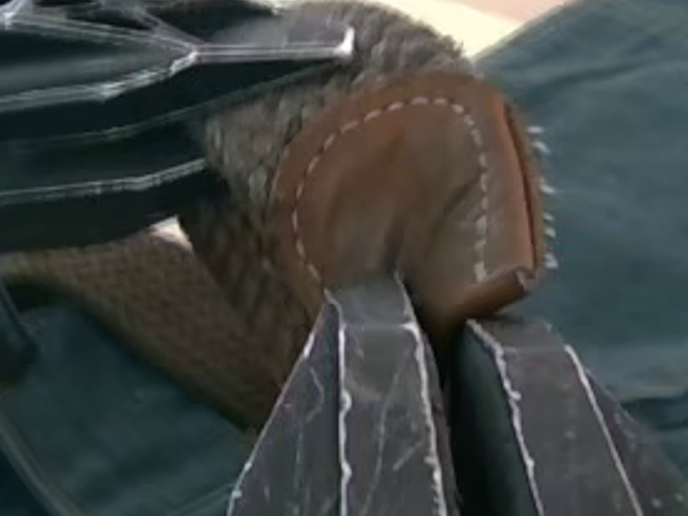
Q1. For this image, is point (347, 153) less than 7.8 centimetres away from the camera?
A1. no

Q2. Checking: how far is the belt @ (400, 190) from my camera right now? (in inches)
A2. Its depth is about 4.2 inches.

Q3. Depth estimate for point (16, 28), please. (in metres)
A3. 0.111 metres from the camera.

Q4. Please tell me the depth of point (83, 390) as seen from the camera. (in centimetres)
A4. It's 21.4 centimetres away.

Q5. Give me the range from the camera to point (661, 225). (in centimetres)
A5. Somewhere near 24.9 centimetres.

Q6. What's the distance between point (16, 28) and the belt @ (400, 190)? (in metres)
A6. That's roughly 0.048 metres.

